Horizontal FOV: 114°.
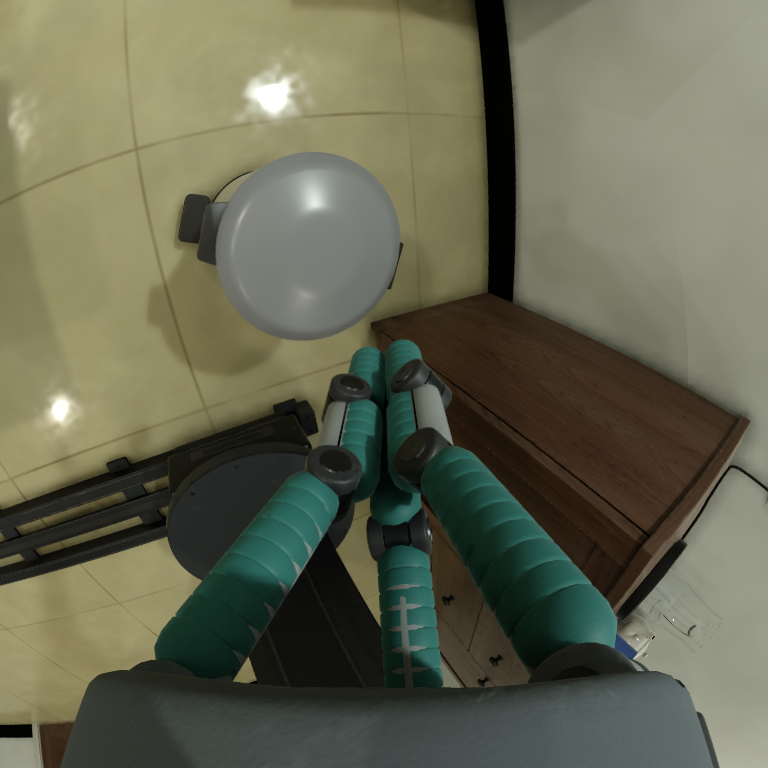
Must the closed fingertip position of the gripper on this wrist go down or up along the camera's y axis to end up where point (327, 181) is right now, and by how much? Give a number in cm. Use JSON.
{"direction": "up", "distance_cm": 23.6}

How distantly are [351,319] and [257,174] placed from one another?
227mm

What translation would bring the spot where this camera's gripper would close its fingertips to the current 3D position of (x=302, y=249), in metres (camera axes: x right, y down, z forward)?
(-0.097, -0.154, 0.259)

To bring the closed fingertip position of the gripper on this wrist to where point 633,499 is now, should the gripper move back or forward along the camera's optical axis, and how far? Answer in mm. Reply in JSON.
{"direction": "forward", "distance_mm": 254}

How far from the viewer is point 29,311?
0.553m

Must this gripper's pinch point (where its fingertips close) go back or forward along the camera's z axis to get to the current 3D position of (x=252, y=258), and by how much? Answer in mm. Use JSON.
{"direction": "forward", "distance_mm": 245}

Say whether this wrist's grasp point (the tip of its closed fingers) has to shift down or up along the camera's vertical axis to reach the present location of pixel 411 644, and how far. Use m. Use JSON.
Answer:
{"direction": "down", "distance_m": 0.070}

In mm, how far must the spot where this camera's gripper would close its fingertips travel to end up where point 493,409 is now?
489

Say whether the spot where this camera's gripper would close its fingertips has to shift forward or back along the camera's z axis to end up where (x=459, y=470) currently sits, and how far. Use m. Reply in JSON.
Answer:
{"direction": "back", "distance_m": 0.086}

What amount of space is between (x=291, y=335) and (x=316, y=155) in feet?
0.762

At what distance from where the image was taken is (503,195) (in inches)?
35.59

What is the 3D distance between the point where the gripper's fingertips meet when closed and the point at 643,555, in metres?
0.405

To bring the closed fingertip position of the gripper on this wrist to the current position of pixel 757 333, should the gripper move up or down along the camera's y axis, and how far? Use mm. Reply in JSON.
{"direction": "up", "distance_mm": 85}

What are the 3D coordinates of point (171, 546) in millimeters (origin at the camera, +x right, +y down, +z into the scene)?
(-445, 340, 678)

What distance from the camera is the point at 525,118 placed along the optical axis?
2.429ft

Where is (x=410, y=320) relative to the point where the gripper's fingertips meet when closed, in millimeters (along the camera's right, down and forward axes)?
(65, -156, 791)

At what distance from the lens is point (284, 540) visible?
0.244 ft

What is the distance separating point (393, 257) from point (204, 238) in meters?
0.247

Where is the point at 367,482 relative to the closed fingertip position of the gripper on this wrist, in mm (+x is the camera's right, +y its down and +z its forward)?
(-6, 30, -65)

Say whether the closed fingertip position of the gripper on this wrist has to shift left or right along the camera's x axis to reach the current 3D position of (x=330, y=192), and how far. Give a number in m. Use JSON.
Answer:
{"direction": "left", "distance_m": 0.065}
